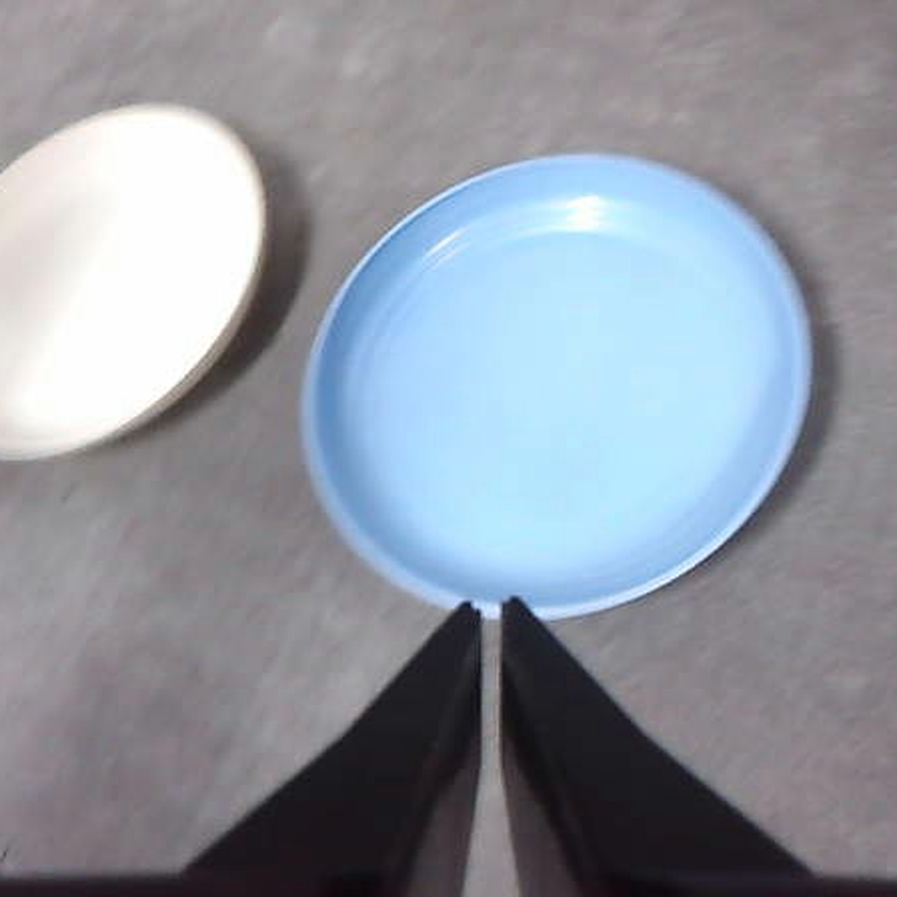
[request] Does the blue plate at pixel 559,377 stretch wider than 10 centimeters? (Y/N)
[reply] Y
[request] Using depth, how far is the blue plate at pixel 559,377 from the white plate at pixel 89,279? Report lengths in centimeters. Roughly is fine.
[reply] approx. 27 centimeters
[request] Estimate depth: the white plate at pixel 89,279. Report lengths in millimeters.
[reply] approx. 477 millimeters
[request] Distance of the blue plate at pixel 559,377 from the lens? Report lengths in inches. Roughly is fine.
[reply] approx. 15 inches
